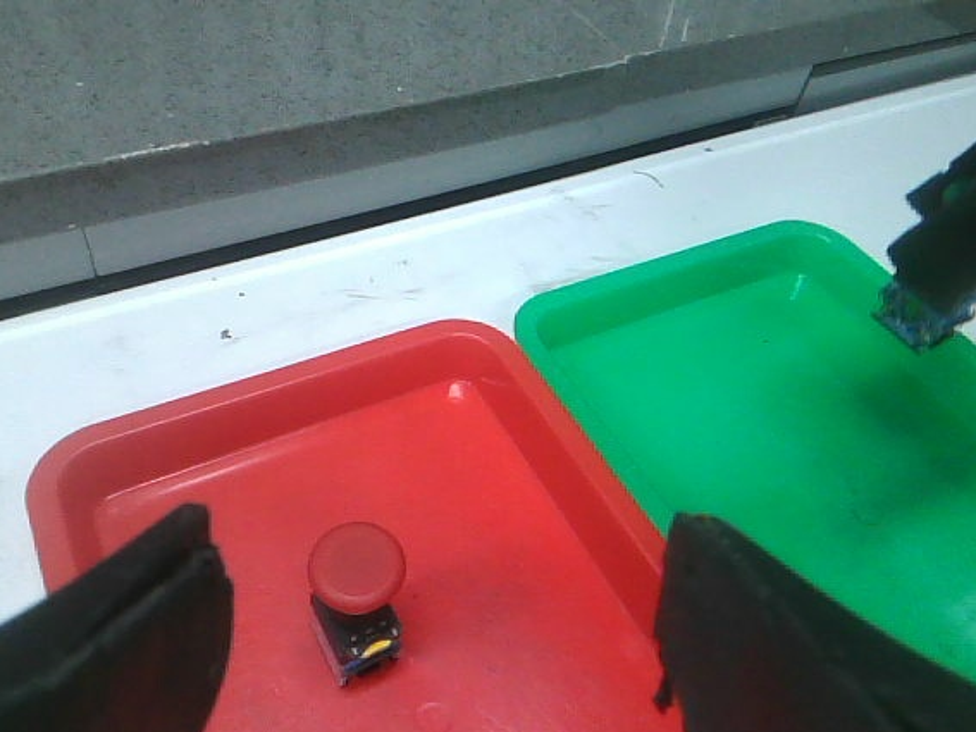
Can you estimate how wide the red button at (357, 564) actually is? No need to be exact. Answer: 0.04 m
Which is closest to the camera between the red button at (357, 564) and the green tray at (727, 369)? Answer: the red button
